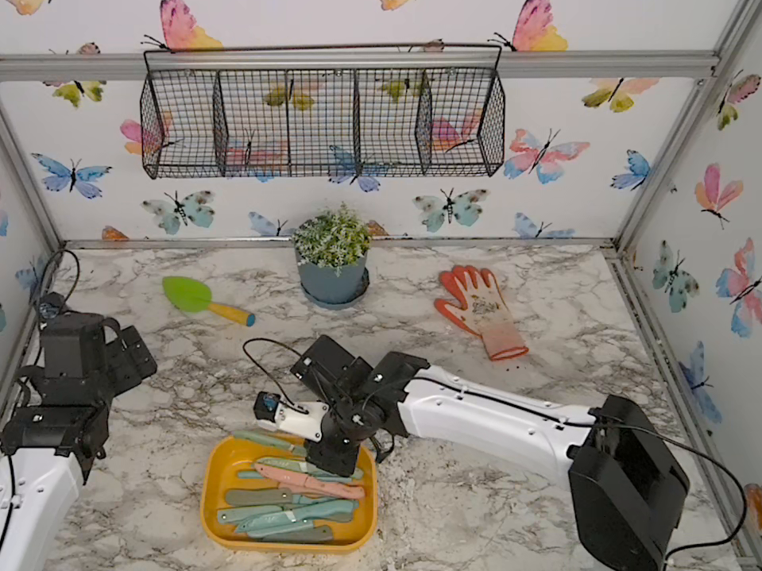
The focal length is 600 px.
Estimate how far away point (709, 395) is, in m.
1.023
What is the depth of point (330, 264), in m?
1.023
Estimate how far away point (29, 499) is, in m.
0.494
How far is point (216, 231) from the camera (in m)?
1.258
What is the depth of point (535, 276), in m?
1.178
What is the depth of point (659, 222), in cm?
118.3
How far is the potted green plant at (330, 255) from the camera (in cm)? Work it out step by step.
Edges: (295, 255), (365, 255)
Physical size ≈ 12.2 cm
Size in the image = 365 − 295 = 70 px
Depth = focal length × physical size / size in the image = 600 × 12.2 / 70 = 104.6 cm
